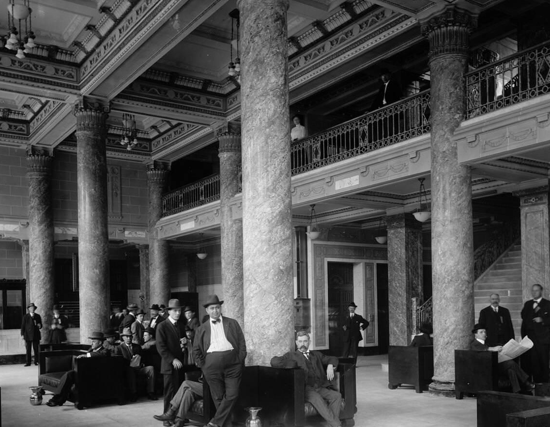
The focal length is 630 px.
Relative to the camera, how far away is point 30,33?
35.4ft

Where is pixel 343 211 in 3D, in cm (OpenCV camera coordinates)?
(182, -4, 1691)

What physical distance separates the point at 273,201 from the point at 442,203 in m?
3.43

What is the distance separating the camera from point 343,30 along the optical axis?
12557 millimetres

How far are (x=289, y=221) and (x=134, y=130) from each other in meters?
10.1

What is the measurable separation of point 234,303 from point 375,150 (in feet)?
17.9

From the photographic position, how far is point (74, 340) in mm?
19653

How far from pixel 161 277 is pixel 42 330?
3.96 m

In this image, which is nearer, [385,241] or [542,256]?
[542,256]

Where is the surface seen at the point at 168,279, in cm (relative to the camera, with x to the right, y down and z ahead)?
(-335, 207, 2001)

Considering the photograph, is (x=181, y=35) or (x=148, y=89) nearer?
(x=181, y=35)

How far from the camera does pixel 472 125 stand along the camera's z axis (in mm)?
9771

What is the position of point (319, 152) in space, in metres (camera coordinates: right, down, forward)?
(0.97, -1.33, 13.90)

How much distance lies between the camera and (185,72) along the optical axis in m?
15.5

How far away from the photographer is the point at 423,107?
37.1 feet

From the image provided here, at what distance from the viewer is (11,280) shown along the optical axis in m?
20.4

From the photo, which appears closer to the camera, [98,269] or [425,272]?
[98,269]

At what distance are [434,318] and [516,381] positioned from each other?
1768 mm

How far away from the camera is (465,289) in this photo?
1006cm

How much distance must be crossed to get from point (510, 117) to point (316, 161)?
5018mm

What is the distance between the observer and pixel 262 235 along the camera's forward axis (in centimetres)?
804

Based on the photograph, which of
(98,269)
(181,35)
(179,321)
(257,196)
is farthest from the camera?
(98,269)

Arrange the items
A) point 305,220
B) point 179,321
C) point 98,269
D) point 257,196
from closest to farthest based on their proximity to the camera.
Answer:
point 257,196
point 179,321
point 98,269
point 305,220
